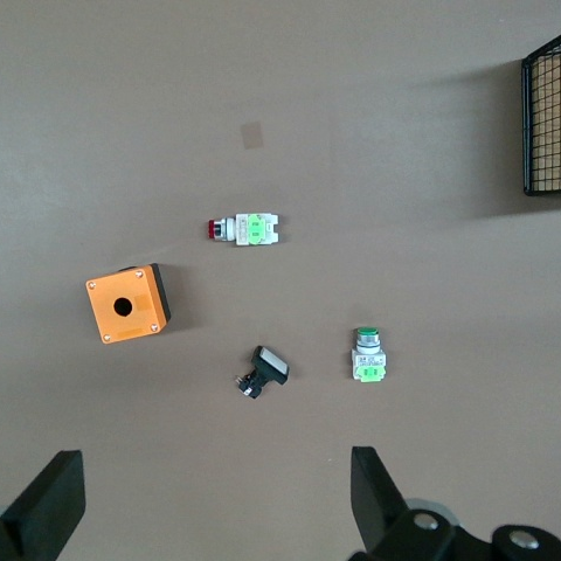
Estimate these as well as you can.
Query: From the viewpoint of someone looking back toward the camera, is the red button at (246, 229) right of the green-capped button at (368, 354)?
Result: yes
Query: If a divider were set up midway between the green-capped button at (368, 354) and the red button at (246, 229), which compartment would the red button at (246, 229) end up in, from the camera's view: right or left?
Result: left
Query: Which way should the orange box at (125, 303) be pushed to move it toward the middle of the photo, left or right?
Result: right
